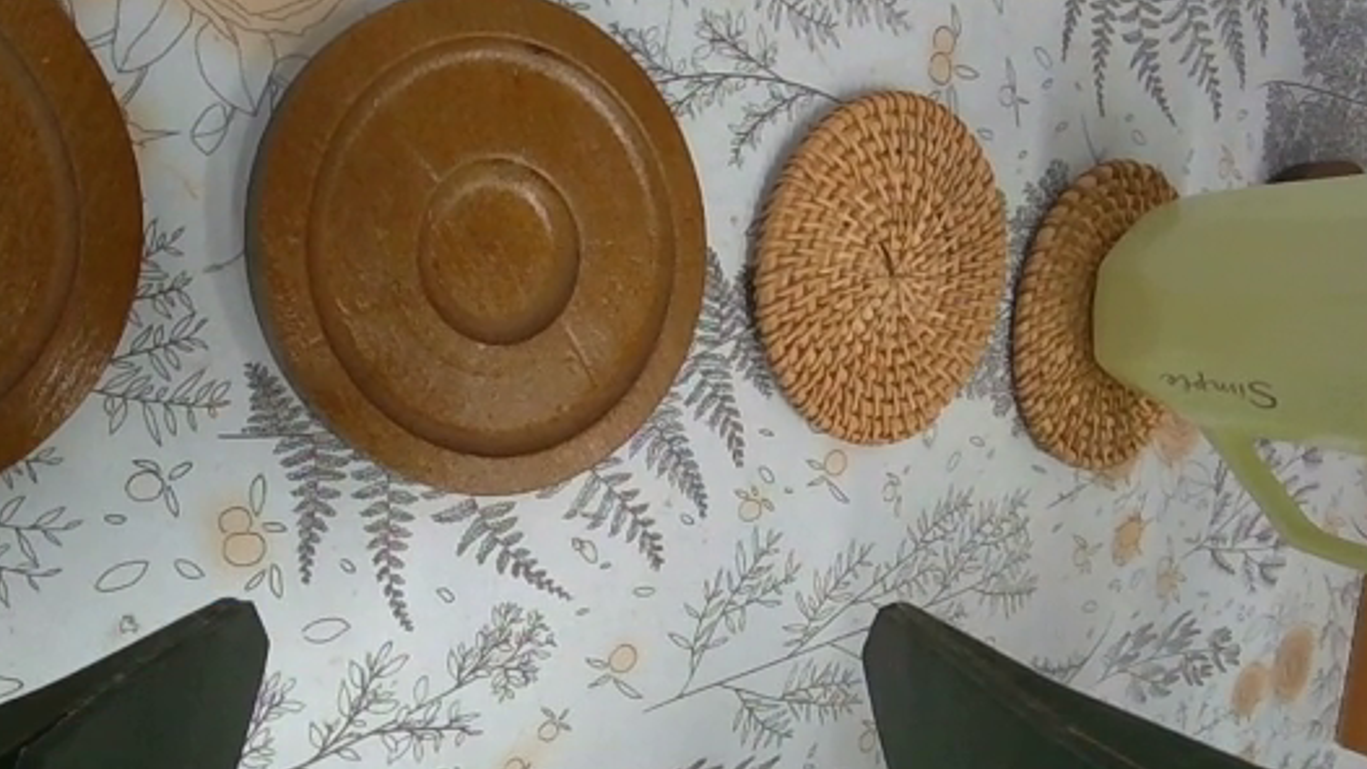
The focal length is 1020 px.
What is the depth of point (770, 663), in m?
0.301
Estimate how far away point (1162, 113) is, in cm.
35.4
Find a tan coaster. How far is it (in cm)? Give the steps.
Location: (879, 266)
Opposite edges: (879, 92), (879, 442)
Size in the image = 442 - 92 = 350 px
Physical size ≈ 9.8 cm
Depth = focal length * physical size / size in the image = 1020 * 9.8 / 350 = 28.6 cm
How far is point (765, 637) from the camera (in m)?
0.297
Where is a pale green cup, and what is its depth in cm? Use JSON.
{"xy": [1282, 313], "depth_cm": 27.5}
